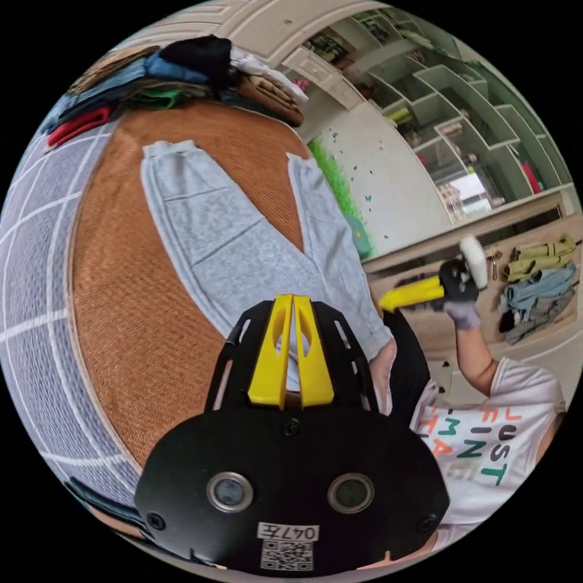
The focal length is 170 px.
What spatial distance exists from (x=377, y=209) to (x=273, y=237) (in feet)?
6.889

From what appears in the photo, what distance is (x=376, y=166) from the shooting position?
172.5cm

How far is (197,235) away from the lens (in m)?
0.348

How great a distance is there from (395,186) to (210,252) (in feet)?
7.695

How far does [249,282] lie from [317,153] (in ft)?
10.007

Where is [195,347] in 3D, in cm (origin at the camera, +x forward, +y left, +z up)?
(31.3, 20.3, -10.7)

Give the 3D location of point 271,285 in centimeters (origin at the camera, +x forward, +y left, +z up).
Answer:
(44.2, 5.7, 2.8)

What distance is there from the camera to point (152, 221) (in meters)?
0.292

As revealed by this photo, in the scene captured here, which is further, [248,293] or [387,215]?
[387,215]

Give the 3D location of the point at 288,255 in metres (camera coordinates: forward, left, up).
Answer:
(0.500, 0.015, 0.121)

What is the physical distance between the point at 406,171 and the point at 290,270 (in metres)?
2.244

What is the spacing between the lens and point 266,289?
1.412 feet

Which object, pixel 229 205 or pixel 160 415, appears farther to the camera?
pixel 229 205

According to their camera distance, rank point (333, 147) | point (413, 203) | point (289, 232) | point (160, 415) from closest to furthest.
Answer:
point (160, 415)
point (289, 232)
point (413, 203)
point (333, 147)

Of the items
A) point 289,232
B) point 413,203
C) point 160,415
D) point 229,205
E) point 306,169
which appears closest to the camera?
point 160,415

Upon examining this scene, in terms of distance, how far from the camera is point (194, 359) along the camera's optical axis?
304mm

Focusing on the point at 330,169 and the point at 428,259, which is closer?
the point at 428,259

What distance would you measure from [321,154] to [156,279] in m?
3.102

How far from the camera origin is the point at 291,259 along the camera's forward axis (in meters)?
0.505

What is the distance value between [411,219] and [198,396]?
240.3 cm

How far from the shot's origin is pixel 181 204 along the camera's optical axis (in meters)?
0.333

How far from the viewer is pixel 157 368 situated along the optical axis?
9.91 inches

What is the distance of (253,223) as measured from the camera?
1.484 ft
